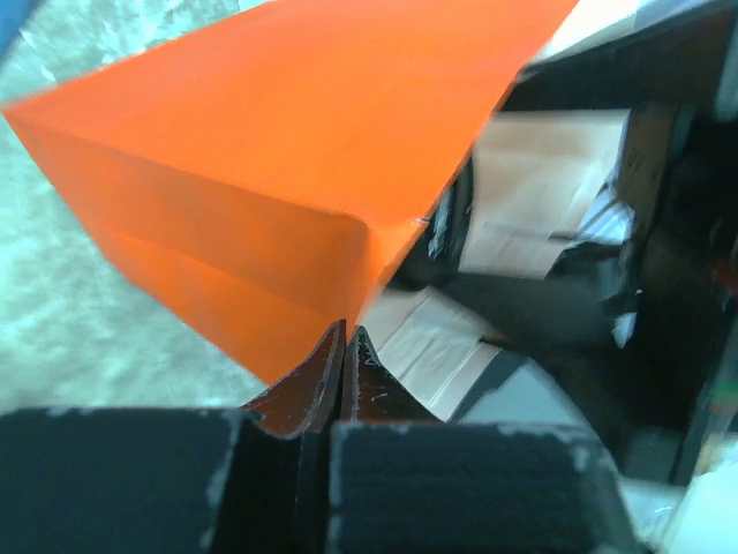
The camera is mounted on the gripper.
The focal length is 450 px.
Q: Tell me how far into the scene the spot at (509,285) sits, measured from the camera. (Unit: inches)
A: The camera is 7.5in from the spot at (509,285).
Q: Which is the closer of the two, the spot at (137,336) or the spot at (707,126)?
A: That would be the spot at (707,126).
Q: Estimate the camera's range to the spot at (718,267). (Unit: inches)
A: Estimated at 4.3in.
Q: Check whether the distance from the camera to the spot at (695,450) exceeds 3in.
A: Yes.
Q: the spot at (45,189) further than 20in from cam
A: No.
